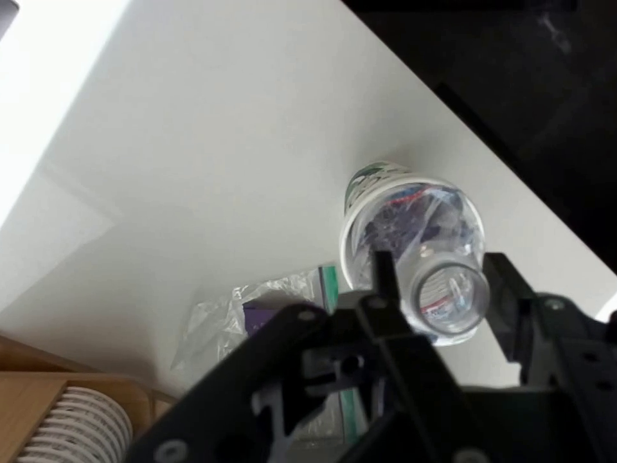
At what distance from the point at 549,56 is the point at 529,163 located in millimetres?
284

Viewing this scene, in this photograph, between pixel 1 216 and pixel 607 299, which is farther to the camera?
pixel 607 299

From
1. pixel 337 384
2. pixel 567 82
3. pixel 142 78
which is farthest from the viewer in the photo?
pixel 567 82

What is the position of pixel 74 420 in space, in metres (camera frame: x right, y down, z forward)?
(-0.175, 0.143, 0.372)

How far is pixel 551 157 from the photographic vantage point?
1274 mm

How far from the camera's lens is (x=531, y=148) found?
126.6 cm

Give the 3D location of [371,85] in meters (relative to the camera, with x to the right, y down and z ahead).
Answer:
(0.049, -0.112, 0.361)

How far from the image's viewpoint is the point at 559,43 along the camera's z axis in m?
1.177

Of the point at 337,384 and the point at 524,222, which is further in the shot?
the point at 524,222

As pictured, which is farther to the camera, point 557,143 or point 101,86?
point 557,143

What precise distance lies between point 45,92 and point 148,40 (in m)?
0.085

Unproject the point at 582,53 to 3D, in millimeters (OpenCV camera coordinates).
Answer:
(721, -469, 1185)

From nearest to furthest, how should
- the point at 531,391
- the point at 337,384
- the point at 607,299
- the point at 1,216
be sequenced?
the point at 531,391
the point at 337,384
the point at 1,216
the point at 607,299

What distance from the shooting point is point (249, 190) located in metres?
0.388

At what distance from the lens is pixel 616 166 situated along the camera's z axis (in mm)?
1280

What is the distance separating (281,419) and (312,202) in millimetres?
298

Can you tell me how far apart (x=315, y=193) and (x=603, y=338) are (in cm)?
29.4

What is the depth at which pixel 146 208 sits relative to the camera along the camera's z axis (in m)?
0.391

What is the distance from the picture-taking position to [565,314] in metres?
0.116

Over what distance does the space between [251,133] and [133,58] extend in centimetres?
9.7

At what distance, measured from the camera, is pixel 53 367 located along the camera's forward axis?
0.426 m

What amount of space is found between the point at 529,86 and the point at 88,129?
1168mm

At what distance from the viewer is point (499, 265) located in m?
0.144
